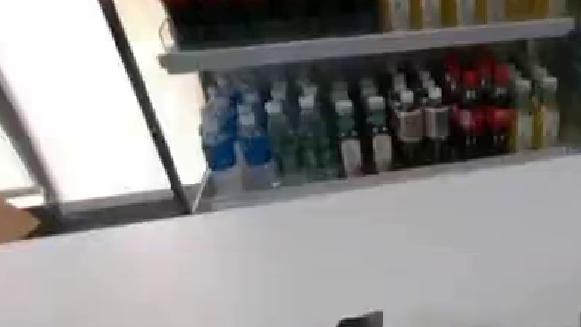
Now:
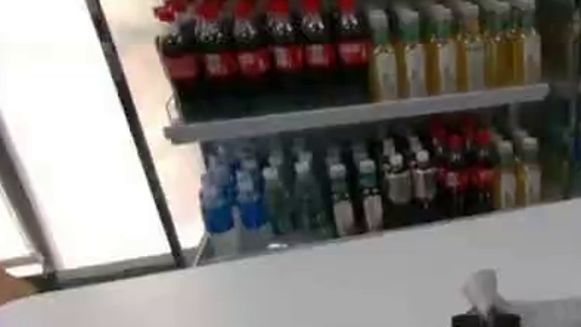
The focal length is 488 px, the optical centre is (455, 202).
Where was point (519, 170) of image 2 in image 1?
[537, 111]
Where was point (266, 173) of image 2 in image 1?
[268, 107]
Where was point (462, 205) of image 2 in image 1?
[475, 146]
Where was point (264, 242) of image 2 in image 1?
[268, 180]
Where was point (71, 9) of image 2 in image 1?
out of view
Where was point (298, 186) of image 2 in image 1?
[303, 122]
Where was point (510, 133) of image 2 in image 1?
[529, 70]
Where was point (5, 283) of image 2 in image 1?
[8, 213]
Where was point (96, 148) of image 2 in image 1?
[90, 75]
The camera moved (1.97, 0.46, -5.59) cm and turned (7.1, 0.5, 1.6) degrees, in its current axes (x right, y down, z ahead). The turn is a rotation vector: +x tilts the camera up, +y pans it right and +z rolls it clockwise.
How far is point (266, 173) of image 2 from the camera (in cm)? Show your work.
Match in image 1: (268, 107)
Lens distortion: small
With the camera's turn undone = (268, 107) rotated by (-7.1, -0.5, -1.6) degrees = (264, 174)
Disparity in x = 264 - 266 = -2 px, too small to triangulate
Estimated depth ≈ 114.4 cm
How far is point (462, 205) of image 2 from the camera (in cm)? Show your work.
Match in image 1: (475, 146)
Lens distortion: small
With the camera's turn undone = (475, 146) rotated by (-7.1, -0.5, -1.6) degrees = (470, 206)
Disparity in x = 470 - 462 = 8 px, too small to triangulate
Estimated depth ≈ 130.5 cm
